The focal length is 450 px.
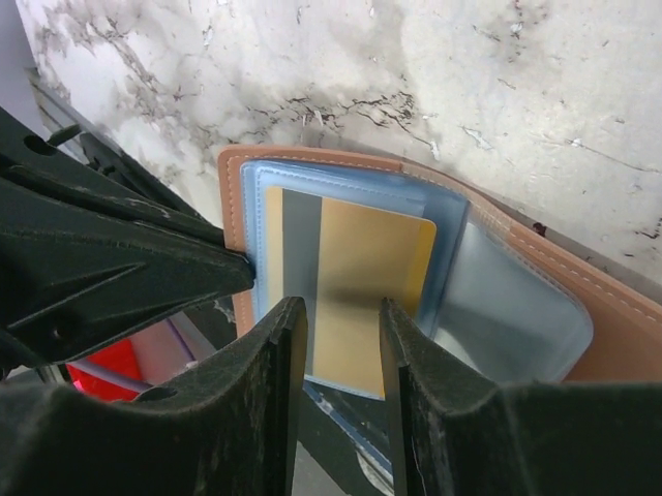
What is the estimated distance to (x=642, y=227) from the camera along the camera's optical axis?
9.7 centimetres

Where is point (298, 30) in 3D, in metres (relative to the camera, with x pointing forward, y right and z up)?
(0.163, -0.011, 0.079)

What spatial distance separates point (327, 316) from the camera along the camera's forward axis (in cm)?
16.0

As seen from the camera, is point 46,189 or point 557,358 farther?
point 46,189

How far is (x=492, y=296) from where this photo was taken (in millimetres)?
125

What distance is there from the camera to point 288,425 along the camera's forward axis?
0.354 feet

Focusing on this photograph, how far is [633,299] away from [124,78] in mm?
330

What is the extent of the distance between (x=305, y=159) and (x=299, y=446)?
0.769ft

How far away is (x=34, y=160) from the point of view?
14.8cm

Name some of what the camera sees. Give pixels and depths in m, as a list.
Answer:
- silver-grey card [299, 243]: 0.147 m
- gold-brown card [371, 269]: 0.143 m
- brown card holder [640, 331]: 0.101 m

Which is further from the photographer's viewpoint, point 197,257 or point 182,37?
point 182,37

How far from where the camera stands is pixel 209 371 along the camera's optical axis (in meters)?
0.087

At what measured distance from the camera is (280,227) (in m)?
0.146

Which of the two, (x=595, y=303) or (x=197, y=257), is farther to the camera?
(x=197, y=257)

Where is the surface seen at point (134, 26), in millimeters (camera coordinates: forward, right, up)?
(271, -115, 131)

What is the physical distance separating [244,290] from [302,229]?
4.0cm

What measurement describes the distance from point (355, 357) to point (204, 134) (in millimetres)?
157

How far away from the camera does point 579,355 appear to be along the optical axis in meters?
0.109
